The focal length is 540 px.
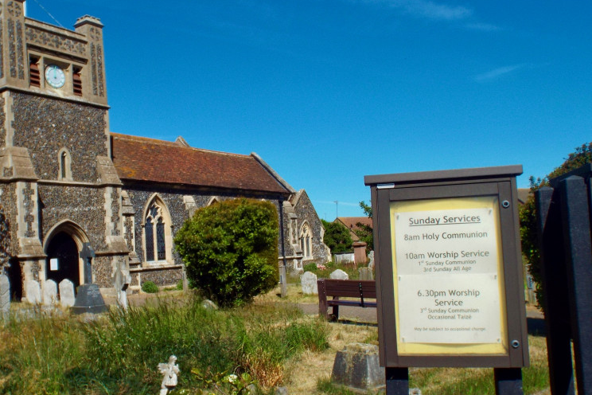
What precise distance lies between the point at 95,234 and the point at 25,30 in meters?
7.58

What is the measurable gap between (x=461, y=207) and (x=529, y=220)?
23.8 ft

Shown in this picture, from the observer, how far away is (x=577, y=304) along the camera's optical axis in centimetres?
291

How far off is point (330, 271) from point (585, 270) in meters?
25.6

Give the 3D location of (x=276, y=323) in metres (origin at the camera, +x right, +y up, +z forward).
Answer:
(-0.38, -2.44, 10.29)

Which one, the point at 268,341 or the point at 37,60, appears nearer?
the point at 268,341

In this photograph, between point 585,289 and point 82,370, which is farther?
point 82,370

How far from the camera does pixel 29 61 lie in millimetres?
18406

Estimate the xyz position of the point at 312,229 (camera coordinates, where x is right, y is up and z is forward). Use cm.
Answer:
(100, -205, 3386)

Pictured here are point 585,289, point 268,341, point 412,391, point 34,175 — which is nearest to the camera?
point 585,289

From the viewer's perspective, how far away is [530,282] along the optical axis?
15.2m

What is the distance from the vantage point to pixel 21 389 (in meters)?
5.76

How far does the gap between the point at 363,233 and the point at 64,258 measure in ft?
68.9

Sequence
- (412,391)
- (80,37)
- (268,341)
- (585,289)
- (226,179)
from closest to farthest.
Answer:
(585,289), (412,391), (268,341), (80,37), (226,179)

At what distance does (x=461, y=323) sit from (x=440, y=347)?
0.59ft

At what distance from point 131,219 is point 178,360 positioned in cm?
1585

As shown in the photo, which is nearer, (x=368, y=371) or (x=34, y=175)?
(x=368, y=371)

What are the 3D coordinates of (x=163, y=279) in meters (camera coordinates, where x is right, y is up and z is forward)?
(-5.83, -3.59, 23.16)

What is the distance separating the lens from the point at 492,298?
10.1 ft

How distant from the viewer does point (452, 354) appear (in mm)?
3078

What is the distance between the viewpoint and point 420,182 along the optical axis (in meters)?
3.20

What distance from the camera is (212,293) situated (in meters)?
14.6

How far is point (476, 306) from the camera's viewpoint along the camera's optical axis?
3077 millimetres
